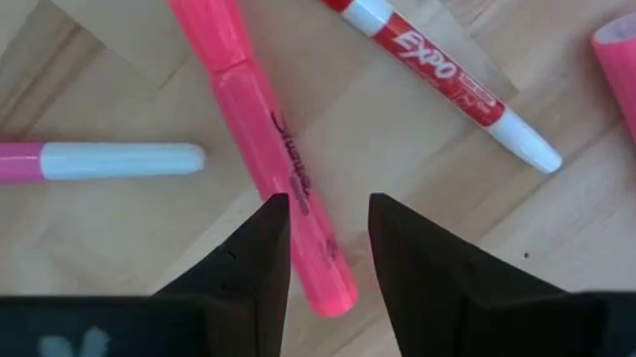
In the wrist camera image, what side-to-side and up-down translation aligns the tool tip with the pink highlighter at (203, 4)? [cm]
Left 3.4 cm, up 5.0 cm.
What's the left-right separation from the fingertips to the pink marker at (15, 161)? [cm]
Left 9.8 cm.
Forward gap along the gripper's pointing direction between gripper tips and the pink marker at (15, 161)? [cm]
2.2 cm.
How far should the end effector advance along its axis to be level with the pink highlighter at (203, 4)? [cm]
2.2 cm.
